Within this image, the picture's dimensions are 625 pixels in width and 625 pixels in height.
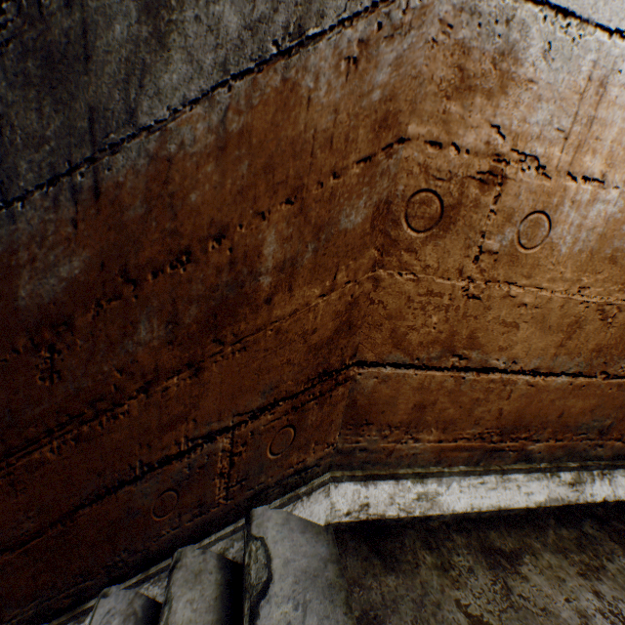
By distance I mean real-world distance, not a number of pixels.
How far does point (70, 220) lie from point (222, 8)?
554 millimetres

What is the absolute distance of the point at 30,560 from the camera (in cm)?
103

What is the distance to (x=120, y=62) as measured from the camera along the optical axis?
0.63 meters

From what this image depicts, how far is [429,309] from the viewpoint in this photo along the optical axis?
0.98 metres

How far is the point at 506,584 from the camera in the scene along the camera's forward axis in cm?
103

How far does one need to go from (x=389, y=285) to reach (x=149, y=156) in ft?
2.25

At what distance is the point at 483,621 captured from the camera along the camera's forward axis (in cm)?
93

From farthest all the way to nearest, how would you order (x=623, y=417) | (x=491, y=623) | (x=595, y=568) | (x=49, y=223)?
(x=623, y=417), (x=595, y=568), (x=491, y=623), (x=49, y=223)

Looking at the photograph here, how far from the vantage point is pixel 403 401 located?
1094 mm

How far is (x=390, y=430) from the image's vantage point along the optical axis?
1.13 meters

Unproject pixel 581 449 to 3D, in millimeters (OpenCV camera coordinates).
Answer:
(1195, 609, 1388)

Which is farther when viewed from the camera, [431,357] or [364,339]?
[431,357]

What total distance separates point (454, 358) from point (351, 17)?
0.98 metres

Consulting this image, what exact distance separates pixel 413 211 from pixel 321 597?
1128mm

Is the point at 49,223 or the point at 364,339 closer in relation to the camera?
the point at 49,223

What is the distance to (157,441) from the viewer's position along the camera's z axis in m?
0.96

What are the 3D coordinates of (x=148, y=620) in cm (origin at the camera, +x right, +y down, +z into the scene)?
(-56, 105, 106)

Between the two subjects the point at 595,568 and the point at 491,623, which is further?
the point at 595,568

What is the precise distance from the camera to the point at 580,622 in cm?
96

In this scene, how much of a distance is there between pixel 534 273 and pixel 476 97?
561 mm

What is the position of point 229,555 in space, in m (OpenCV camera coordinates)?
(-0.30, 0.87, 1.12)

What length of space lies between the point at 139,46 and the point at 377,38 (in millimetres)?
506

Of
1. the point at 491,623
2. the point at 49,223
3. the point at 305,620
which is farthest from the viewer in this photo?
the point at 491,623
